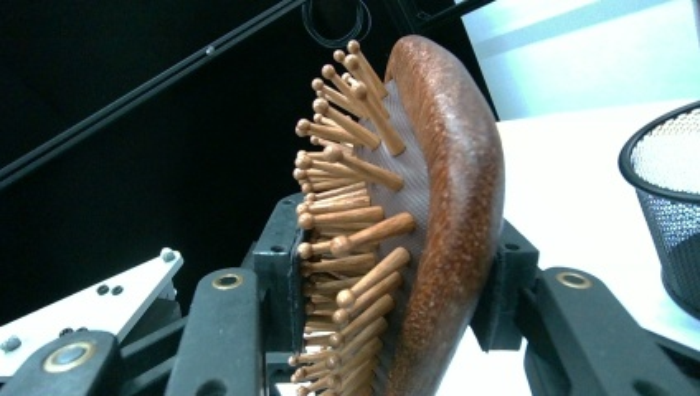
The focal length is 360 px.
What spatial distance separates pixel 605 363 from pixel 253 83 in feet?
4.31

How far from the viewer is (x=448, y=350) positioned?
2.84 inches

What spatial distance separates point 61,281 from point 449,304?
129.1cm

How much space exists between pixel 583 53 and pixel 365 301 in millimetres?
1543

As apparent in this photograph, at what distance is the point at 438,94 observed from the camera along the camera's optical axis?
7.6cm

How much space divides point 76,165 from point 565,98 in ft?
5.61

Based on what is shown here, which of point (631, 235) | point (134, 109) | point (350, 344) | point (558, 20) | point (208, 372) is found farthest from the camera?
point (558, 20)

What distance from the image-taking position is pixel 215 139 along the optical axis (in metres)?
1.19

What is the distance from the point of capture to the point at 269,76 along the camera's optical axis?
4.181 feet

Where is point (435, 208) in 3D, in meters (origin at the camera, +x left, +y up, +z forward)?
(-0.017, -0.002, 0.069)

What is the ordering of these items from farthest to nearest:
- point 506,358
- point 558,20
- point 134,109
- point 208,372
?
point 558,20, point 134,109, point 506,358, point 208,372

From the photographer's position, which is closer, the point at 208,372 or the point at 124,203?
the point at 208,372

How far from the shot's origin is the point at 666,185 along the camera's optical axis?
0.20m

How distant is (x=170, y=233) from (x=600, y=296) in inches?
49.45

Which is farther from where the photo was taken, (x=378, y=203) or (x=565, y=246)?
(x=565, y=246)

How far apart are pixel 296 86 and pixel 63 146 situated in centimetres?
73.9

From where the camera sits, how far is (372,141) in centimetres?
10.2

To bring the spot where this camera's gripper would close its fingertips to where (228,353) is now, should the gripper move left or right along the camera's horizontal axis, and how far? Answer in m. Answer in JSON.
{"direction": "left", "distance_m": 0.028}

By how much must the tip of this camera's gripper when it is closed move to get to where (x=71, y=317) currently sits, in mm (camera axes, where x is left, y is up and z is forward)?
(126, -44, 38)

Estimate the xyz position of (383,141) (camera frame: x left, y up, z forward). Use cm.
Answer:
(-0.9, 1.5, 9.6)

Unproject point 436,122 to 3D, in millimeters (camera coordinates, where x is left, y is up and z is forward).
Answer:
(-18, 15, 73)

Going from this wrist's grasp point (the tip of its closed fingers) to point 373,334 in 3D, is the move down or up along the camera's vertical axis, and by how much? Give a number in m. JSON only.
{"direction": "down", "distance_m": 0.027}

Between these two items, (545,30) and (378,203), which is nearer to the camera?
(378,203)

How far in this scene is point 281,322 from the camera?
84mm

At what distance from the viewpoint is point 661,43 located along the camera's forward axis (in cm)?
110.3

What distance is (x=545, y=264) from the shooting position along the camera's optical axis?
288 mm

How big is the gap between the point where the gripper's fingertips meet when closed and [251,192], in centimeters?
122.4
